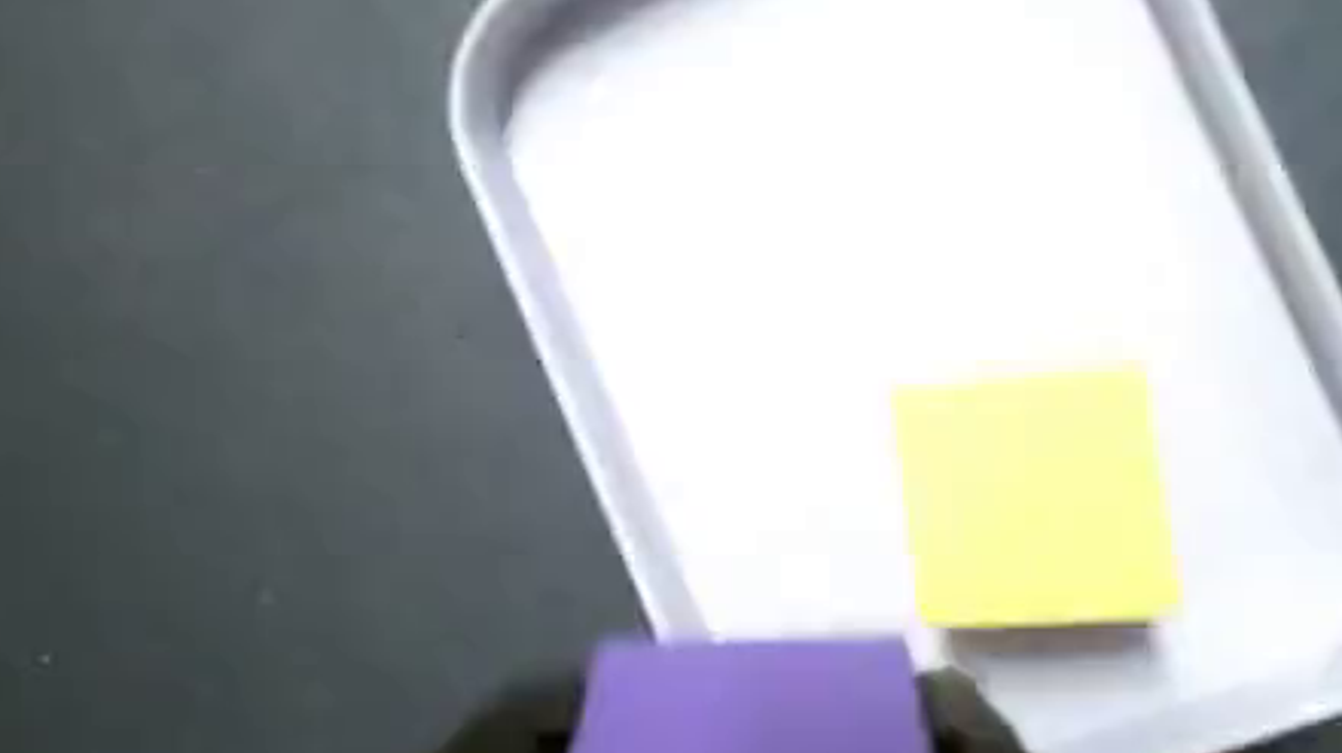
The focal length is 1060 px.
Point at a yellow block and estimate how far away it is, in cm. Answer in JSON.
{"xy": [1035, 507], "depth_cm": 17.0}
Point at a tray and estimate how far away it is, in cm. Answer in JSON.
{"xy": [886, 111], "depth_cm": 21.4}
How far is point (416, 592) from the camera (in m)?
0.236
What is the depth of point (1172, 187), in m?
0.205
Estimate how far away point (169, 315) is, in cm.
24.2
